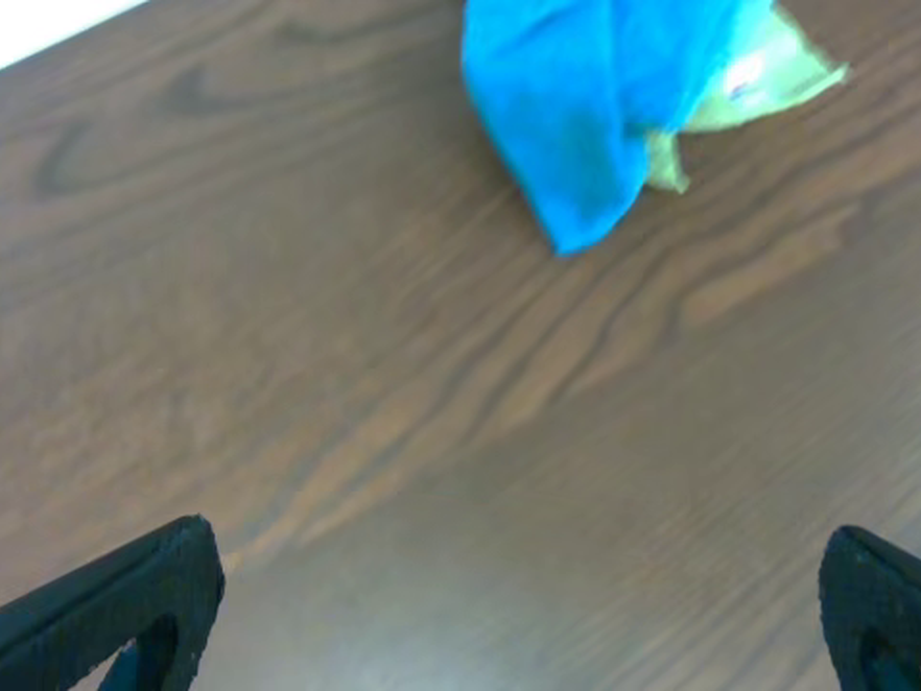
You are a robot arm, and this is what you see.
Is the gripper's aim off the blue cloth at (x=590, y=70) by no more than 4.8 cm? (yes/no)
No

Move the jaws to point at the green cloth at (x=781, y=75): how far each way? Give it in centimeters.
The planar move that aligns the end effector with the green cloth at (x=781, y=75) is 14.9 cm to the right and 6.3 cm up.

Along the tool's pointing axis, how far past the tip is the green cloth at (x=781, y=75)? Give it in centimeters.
Only counting the approach direction, the green cloth at (x=781, y=75) is forward of the fingertip plane by 30.9 cm.

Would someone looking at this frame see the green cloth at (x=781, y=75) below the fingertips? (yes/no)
No.

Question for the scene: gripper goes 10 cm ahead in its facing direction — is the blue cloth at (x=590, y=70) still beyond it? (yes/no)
Yes

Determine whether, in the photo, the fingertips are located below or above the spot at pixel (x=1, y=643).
In the photo, the fingertips are above the spot at pixel (x=1, y=643).

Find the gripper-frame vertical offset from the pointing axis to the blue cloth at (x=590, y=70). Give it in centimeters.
For the arm to point straight at the blue cloth at (x=590, y=70), its up/down shift in the gripper frame is 6.7 cm up.

